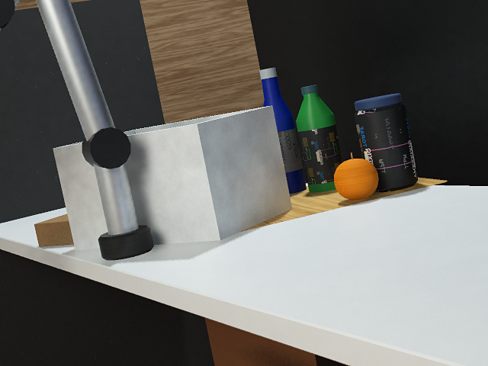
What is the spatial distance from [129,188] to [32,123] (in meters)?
0.921

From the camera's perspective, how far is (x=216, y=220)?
4.122 feet

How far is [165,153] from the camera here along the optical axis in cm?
128.4

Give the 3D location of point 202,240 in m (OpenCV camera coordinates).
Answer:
(-0.061, 0.084, 1.278)

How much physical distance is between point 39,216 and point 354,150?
0.770 metres

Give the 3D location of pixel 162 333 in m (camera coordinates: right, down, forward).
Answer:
(-0.214, 0.392, 2.287)

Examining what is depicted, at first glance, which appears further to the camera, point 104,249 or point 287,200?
point 287,200

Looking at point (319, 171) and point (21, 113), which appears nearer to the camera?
point (319, 171)

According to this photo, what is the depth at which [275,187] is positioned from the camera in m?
1.386

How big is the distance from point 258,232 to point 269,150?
0.568 feet

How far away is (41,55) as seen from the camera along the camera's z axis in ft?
6.998

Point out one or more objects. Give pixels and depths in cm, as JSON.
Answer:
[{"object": "jar", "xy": [386, 141], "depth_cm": 138.4}]

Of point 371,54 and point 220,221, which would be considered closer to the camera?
point 220,221

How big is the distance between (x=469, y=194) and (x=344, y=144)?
933mm

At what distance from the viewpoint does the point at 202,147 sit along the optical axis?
1245 mm

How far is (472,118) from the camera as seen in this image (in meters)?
1.752

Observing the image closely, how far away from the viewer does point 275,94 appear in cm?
159.7

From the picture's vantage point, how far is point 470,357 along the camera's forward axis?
1.974ft
